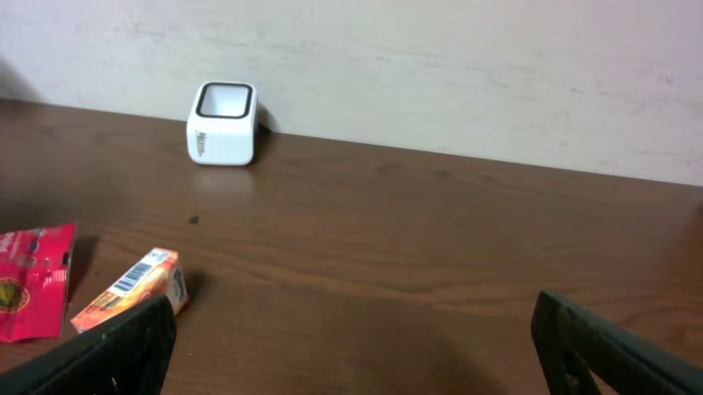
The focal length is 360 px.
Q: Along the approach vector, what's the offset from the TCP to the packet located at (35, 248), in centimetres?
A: 17.4 cm
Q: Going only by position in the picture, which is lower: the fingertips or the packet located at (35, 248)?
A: the fingertips
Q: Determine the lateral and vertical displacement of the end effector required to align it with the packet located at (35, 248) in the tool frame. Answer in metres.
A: 0.260 m to the left / 0.090 m down
